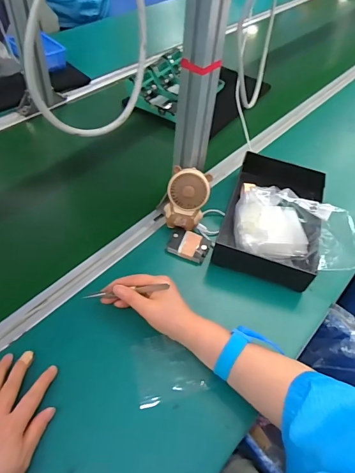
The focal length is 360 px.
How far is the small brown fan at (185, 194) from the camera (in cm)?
62.0
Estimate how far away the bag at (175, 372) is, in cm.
49.1
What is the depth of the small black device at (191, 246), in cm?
62.3
